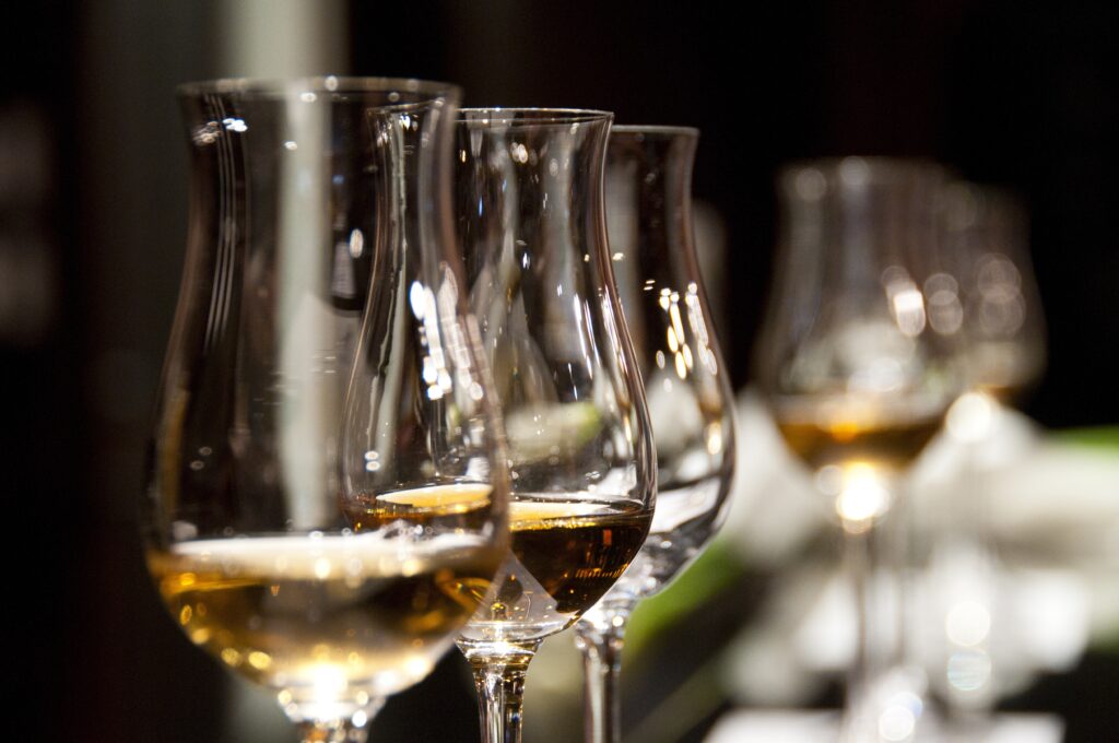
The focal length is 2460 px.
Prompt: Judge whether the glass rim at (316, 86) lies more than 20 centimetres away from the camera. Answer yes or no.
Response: yes

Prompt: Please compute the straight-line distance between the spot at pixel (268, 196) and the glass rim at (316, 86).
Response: 2.1 centimetres

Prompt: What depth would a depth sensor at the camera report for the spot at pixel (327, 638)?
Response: 42.4 centimetres

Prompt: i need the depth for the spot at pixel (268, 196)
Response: 42.9 centimetres

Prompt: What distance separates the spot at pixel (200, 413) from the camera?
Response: 42.5 centimetres

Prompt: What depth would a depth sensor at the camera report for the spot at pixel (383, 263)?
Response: 44.2 centimetres

